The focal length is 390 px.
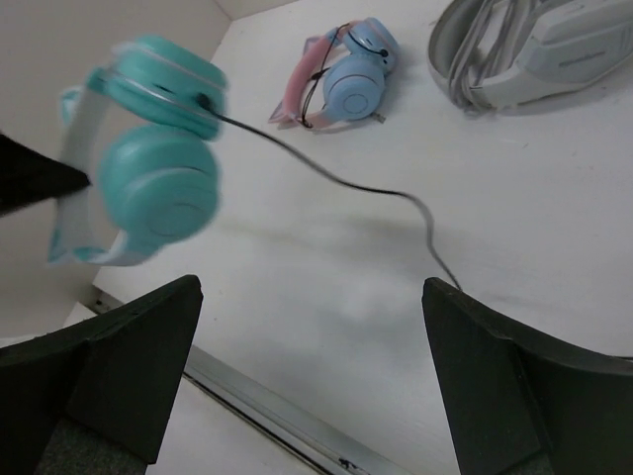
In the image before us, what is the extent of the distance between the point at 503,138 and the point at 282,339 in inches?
13.59

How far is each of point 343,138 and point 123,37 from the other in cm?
54.3

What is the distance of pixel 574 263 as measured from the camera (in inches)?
13.25

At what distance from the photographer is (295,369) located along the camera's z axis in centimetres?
44.8

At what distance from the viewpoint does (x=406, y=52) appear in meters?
0.562

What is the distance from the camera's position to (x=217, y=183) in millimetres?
276

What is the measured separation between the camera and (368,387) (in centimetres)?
39.3

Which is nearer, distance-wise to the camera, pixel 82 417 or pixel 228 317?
pixel 82 417

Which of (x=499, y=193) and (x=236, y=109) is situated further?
(x=236, y=109)

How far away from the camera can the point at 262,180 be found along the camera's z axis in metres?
0.622

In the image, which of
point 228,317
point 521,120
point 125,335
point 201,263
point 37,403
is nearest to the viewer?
point 37,403

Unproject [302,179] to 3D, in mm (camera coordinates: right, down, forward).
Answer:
(-34, -81, 572)

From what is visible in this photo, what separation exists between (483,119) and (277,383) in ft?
1.277

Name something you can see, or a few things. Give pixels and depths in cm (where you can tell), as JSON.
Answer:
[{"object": "cable", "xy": [336, 180]}, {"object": "headphones", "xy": [153, 188], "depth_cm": 24.3}]

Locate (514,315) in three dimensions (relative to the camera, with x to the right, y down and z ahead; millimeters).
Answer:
(170, 72, 346)

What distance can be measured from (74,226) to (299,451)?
0.317 metres

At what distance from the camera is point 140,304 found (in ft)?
0.355

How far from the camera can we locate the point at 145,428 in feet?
0.343
